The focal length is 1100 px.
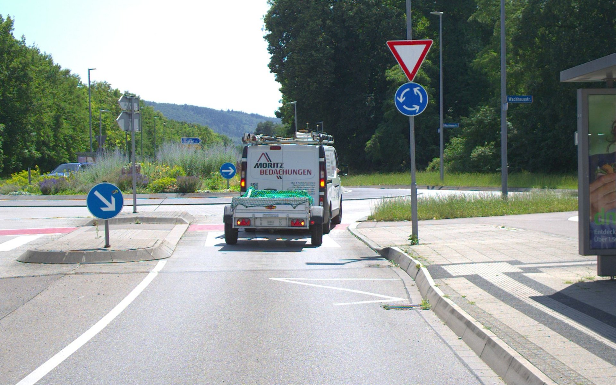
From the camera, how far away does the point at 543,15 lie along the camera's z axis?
208 ft

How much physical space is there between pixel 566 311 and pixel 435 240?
1028 centimetres

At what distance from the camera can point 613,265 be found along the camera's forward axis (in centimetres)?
1230

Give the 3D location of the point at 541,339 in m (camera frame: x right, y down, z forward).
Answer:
(1.91, 1.22, 8.93)

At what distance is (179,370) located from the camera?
8.42 metres

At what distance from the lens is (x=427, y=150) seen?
7729cm

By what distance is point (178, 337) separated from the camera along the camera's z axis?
1010 centimetres

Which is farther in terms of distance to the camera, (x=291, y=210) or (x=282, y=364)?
(x=291, y=210)

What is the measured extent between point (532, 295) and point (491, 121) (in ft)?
184

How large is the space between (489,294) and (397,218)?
49.2 feet

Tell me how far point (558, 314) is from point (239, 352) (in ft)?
10.3

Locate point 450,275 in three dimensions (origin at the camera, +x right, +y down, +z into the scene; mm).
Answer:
(1865, 1104, 14144)

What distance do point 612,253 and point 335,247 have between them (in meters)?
8.60

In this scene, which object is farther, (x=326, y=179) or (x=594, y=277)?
(x=326, y=179)

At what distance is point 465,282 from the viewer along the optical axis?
13.3 meters

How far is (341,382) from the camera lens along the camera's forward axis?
7.99 meters

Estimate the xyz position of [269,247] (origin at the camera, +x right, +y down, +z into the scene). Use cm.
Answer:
(-66, 107, 2019)

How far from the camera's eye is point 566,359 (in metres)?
8.00

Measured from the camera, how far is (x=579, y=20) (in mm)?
58463

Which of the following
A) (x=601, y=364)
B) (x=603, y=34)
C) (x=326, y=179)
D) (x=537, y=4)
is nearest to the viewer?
(x=601, y=364)

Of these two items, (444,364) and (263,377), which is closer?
(263,377)

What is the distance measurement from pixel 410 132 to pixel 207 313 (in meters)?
67.4

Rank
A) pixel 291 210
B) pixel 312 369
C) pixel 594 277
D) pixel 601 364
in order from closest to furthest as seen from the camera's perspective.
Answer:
pixel 601 364 → pixel 312 369 → pixel 594 277 → pixel 291 210
